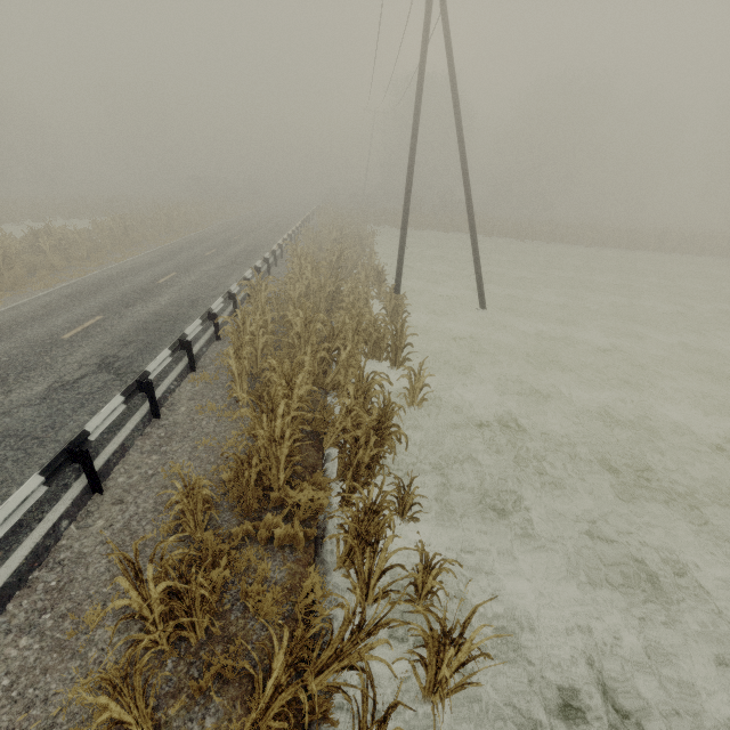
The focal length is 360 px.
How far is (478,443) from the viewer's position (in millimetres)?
8281

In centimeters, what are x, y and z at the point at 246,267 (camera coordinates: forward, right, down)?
(1870, -605, -500)

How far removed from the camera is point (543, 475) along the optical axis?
24.6ft

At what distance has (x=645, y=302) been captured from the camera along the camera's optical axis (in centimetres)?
1912

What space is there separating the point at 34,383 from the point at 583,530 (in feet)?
37.6

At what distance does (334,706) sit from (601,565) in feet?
14.9

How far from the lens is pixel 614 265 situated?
28.2 meters

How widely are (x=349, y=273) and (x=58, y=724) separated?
59.1ft

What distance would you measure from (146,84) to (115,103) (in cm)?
578

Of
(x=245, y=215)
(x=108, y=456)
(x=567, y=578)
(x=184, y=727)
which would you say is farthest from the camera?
(x=245, y=215)

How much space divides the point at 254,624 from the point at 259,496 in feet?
5.51

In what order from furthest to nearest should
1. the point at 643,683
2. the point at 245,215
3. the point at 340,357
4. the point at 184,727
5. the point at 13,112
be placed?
1. the point at 13,112
2. the point at 245,215
3. the point at 340,357
4. the point at 643,683
5. the point at 184,727

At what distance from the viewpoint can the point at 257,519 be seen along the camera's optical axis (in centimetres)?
553

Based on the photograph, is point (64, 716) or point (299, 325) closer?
point (64, 716)

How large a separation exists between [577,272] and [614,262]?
604 centimetres

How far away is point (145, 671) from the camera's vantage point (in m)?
3.81

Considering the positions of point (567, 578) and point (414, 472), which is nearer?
point (567, 578)

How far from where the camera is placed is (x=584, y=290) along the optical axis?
829 inches

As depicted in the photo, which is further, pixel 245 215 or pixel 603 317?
pixel 245 215

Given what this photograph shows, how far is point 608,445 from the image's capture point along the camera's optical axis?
27.9 feet
